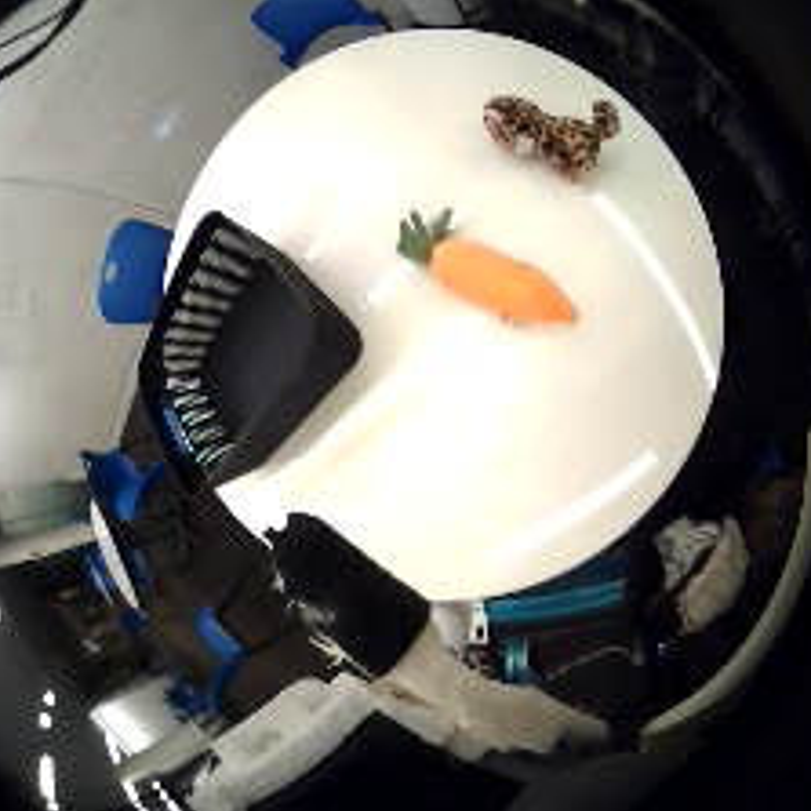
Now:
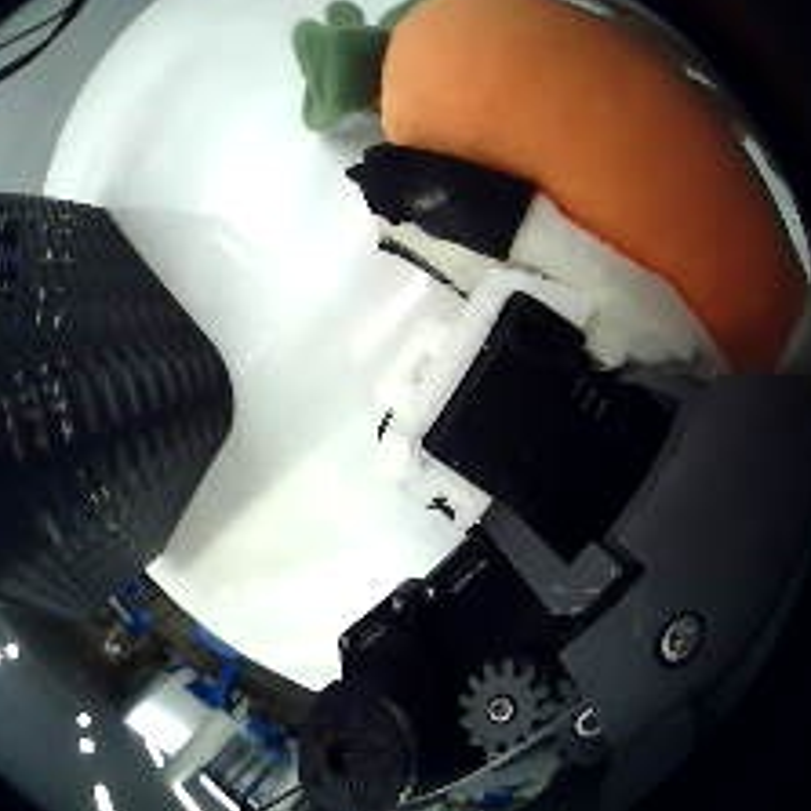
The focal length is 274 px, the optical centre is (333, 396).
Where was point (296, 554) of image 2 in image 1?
[375, 425]
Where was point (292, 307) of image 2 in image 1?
[393, 314]
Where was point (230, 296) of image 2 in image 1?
[368, 308]
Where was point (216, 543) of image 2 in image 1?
[322, 435]
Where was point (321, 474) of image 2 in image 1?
[396, 377]
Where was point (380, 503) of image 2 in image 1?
[418, 387]
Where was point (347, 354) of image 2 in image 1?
[411, 330]
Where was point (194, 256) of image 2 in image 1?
[351, 290]
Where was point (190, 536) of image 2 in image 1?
[302, 437]
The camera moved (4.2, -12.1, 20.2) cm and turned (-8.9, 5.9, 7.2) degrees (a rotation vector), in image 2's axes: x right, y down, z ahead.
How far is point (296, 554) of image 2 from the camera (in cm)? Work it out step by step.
Same point in image 1: (375, 425)
Lens distortion: too large to triangulate
Depth ≈ 15.6 cm
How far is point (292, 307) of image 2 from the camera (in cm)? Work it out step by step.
Same point in image 1: (393, 314)
Lens distortion: small
With the camera's turn undone = (393, 314) rotated by (8.9, -5.9, -7.2) degrees = (353, 261)
Parallax in x = 353 − 292 = 61 px
Pixels from centre = 353 − 333 = 20 px
Depth = (focal length × move right − pixels from centre × move ahead) / parallax = (274 × 4.2 − 20 × 20.2) / 61 = (1150.8 − 404) / 61 = 746.8 / 61 = 12.2 cm
